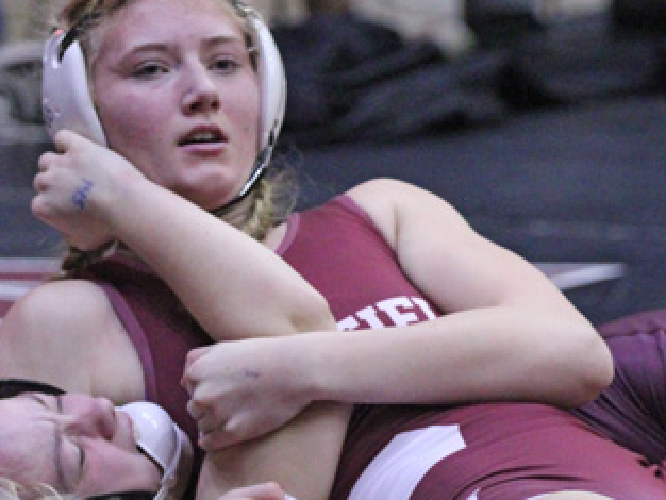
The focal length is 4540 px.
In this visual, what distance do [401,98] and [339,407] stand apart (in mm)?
6270

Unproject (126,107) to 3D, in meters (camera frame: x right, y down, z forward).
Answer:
(-0.19, -0.13, 4.16)

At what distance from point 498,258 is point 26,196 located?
202 inches

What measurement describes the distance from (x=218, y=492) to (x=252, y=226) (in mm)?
388

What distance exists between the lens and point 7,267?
8.10m

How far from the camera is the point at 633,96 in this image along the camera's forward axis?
439 inches

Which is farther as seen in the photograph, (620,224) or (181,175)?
(620,224)

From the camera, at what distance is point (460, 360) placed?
3916mm

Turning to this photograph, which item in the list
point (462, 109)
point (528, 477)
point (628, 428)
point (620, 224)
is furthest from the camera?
point (462, 109)

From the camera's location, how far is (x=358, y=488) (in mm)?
3911

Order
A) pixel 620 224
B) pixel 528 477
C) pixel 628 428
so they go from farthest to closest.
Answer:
pixel 620 224, pixel 628 428, pixel 528 477

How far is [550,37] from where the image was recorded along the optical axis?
11887 mm

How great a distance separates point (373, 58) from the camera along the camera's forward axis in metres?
10.5

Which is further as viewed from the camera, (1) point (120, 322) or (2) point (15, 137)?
(2) point (15, 137)

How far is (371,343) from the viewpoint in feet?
12.7

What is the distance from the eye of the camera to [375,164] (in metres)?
9.58

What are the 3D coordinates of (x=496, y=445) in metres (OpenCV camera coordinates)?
(0.14, 0.17, 3.83)

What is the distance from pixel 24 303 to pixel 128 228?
20 centimetres

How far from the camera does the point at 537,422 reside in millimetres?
3941

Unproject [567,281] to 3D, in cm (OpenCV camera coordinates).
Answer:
(38, 5, 740)

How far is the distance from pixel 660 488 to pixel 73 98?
0.71 m

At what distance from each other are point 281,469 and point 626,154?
588 centimetres

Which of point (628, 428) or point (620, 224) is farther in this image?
point (620, 224)
